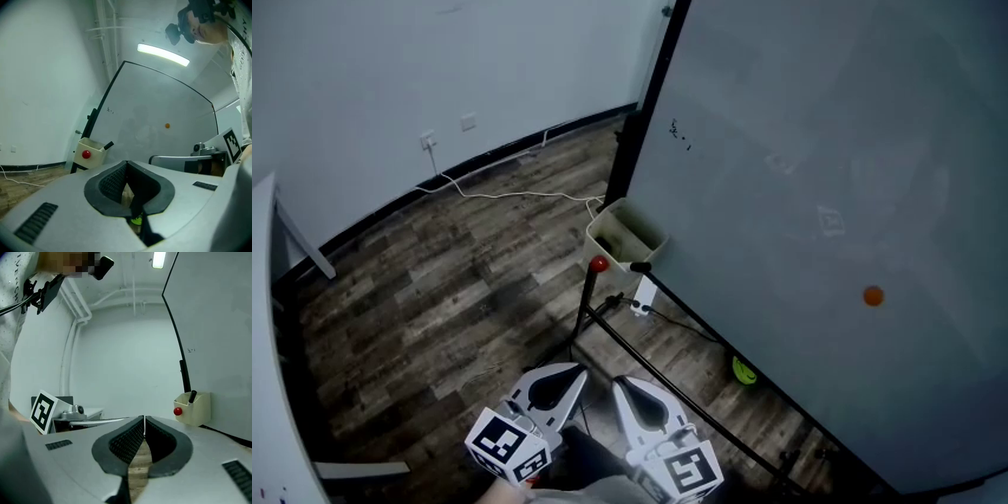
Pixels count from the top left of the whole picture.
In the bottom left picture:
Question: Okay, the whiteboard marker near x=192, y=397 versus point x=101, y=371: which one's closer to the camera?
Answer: whiteboard marker near x=192, y=397

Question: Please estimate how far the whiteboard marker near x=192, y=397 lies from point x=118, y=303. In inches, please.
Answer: 113.7

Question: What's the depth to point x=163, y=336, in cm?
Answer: 178.9

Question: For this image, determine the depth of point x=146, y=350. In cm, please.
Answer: 179.4

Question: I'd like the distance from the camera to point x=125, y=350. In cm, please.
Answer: 186.1

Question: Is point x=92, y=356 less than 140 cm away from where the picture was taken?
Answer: No.

